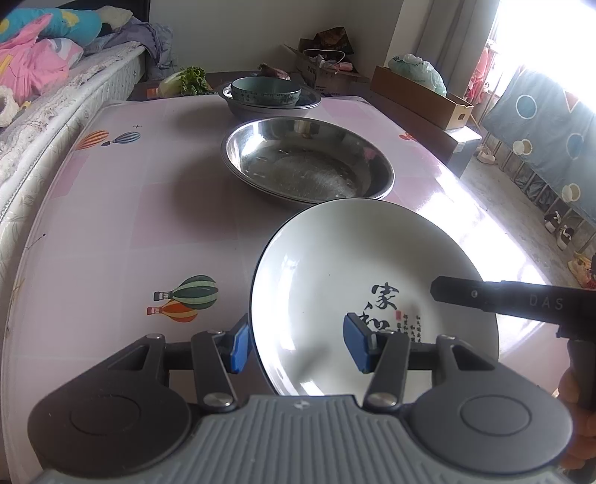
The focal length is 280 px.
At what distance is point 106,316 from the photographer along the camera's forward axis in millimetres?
168

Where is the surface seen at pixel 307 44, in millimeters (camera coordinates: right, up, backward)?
(48, 1424, -1492)

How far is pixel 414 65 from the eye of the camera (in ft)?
2.908

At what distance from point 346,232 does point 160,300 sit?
0.147 metres

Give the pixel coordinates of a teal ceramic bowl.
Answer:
[266, 89]

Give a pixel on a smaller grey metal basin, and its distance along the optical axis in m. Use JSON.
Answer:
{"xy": [238, 106], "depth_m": 0.358}

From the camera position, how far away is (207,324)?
0.184 metres

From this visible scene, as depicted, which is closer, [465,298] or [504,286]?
[504,286]

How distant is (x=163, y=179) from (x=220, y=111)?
0.701 feet

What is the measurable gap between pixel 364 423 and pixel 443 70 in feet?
5.692

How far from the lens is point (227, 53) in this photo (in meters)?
1.422

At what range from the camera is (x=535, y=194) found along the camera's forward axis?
1658 mm

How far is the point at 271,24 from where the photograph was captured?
1.348 m

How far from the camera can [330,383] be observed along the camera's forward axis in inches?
5.92

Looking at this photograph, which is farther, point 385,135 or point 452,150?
point 452,150

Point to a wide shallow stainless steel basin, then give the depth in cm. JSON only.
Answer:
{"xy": [307, 160], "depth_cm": 34.2}

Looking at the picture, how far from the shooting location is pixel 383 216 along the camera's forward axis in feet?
0.667

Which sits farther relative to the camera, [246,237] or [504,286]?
[246,237]

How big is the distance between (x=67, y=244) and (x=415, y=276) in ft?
1.029

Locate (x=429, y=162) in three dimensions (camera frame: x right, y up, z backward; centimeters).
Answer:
(22.3, 15.9, -42.6)
